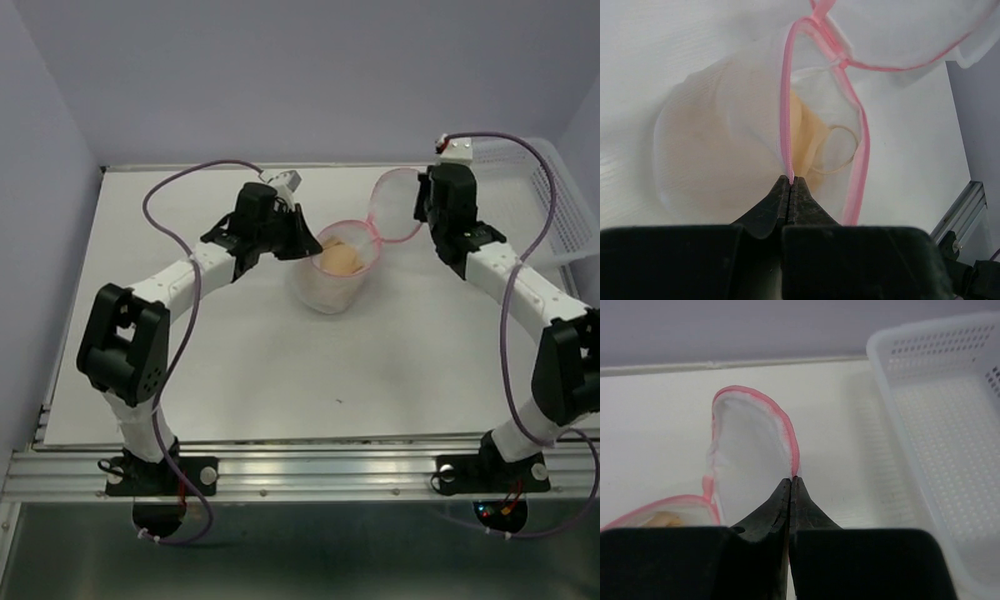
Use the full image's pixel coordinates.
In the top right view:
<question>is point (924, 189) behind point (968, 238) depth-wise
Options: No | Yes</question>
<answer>No</answer>
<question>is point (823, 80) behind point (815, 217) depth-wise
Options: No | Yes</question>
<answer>Yes</answer>
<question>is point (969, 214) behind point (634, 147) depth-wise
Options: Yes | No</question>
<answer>Yes</answer>
